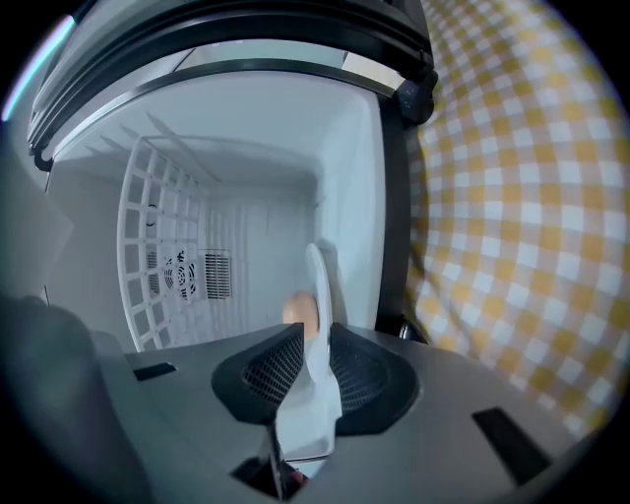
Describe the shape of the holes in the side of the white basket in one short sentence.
The holes are roughly rectangular.
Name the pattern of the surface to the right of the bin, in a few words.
Yellow, white and grey checks
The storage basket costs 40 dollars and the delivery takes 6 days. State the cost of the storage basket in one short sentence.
The storage basket costs 40 dollars.
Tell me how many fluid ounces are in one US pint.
16 fluid ounces
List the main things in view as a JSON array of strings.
["white bin", "white plastic basket", "egg-like object", "white spoon-like utensil", "checkered cloth", "gripper"]
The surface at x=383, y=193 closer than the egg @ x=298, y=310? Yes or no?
yes
